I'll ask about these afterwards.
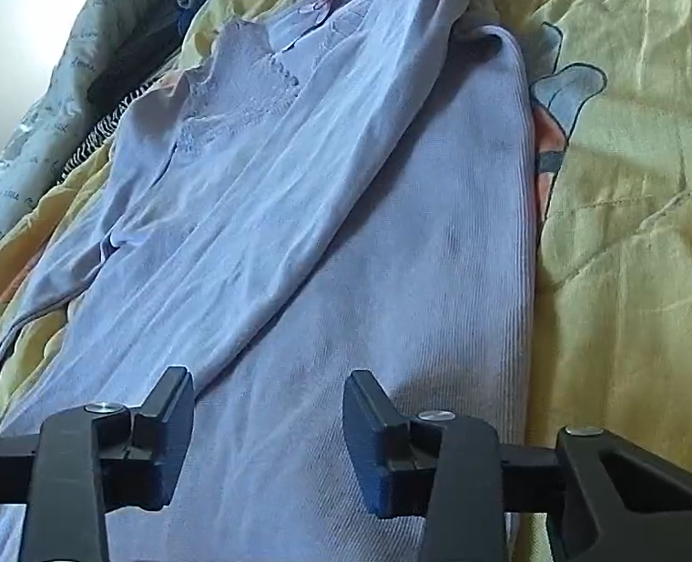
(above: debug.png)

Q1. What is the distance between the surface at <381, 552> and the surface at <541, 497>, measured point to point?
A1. 5.5 cm

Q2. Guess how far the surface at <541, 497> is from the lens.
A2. 8.8 cm

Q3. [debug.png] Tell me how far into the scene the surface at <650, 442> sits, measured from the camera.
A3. 11.7 cm

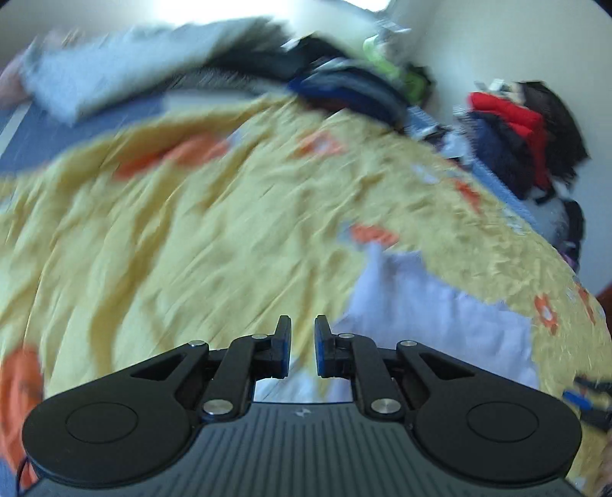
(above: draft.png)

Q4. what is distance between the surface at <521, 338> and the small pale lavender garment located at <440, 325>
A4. 17.2 cm

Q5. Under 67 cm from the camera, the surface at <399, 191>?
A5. Yes

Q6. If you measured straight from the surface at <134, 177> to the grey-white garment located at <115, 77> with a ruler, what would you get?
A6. 37.6 cm

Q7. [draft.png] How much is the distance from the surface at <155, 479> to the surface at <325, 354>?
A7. 7.4 cm

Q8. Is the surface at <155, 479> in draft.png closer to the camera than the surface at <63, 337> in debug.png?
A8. Yes

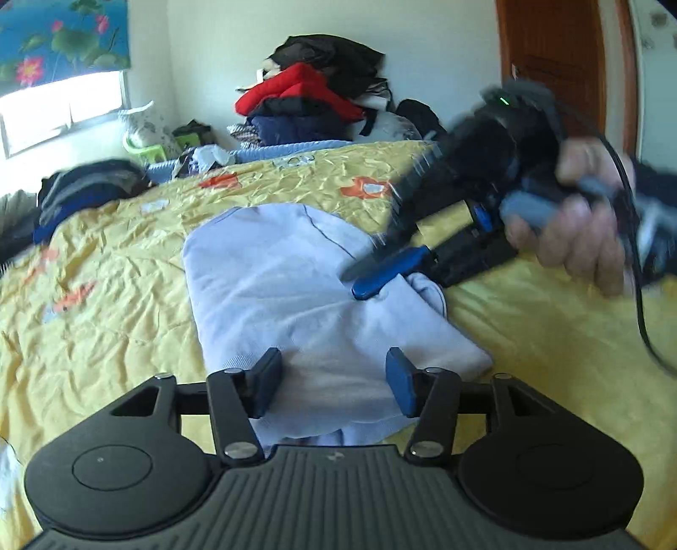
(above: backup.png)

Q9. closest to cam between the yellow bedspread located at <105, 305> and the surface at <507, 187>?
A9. The surface at <507, 187>

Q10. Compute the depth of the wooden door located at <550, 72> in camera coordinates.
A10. 149.6 cm

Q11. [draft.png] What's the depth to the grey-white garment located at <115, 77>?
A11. 42.8 cm

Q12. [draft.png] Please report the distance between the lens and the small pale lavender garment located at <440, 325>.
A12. 29.0 cm

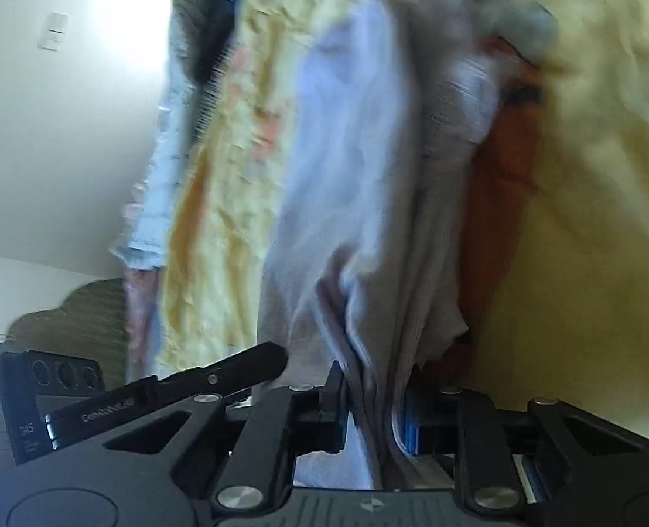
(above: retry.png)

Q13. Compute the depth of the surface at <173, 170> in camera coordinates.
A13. 93.0 cm

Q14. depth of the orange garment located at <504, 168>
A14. 14.7 cm

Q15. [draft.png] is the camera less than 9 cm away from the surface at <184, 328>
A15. No

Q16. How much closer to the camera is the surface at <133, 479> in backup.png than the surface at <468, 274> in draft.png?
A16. 33.6 cm

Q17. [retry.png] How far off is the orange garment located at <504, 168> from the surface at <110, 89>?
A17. 211.4 cm

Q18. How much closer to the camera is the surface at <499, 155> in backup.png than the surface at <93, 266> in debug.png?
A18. 26.4 cm

